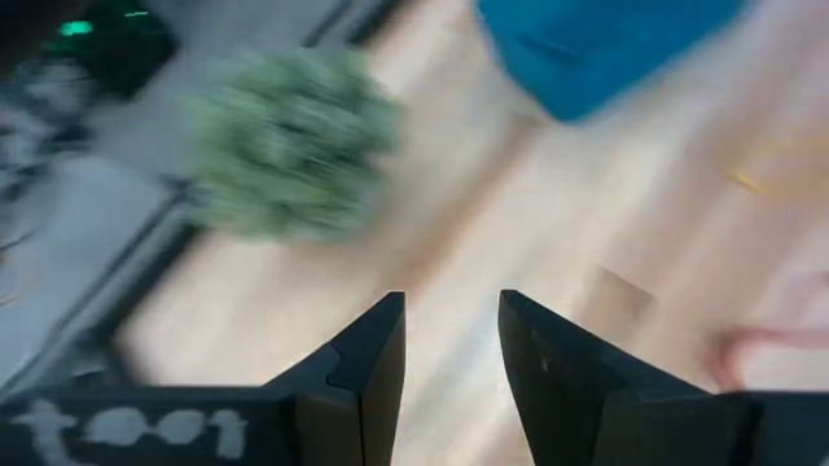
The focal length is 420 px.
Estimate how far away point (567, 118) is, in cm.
32.2
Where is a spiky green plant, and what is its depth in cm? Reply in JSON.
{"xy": [294, 118], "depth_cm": 24.0}
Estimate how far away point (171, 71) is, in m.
2.310
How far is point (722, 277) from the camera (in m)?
0.246
